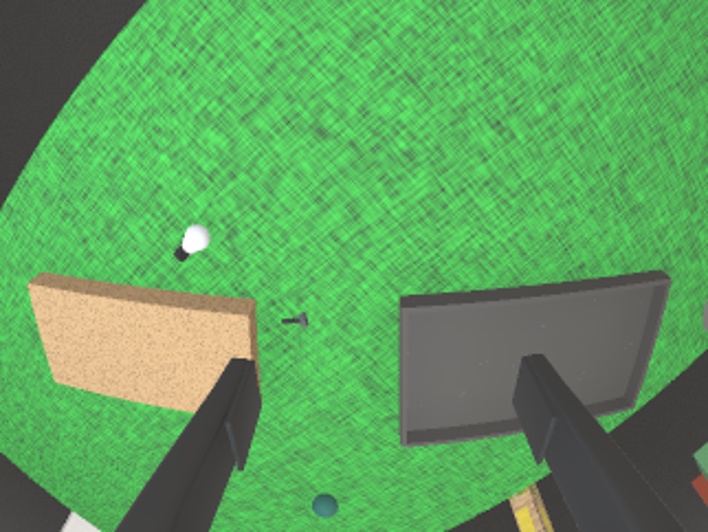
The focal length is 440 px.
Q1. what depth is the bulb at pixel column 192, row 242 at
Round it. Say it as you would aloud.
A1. thirty-three centimetres

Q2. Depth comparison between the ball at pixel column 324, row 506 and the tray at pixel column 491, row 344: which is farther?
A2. the ball

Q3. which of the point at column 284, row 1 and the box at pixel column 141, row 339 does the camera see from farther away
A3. the box at pixel column 141, row 339

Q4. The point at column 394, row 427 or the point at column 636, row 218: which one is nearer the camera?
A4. the point at column 636, row 218

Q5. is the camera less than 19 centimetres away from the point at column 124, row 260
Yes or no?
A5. no

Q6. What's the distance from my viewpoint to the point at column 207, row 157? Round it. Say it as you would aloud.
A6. thirty-three centimetres

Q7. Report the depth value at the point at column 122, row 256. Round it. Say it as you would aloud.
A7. thirty-six centimetres

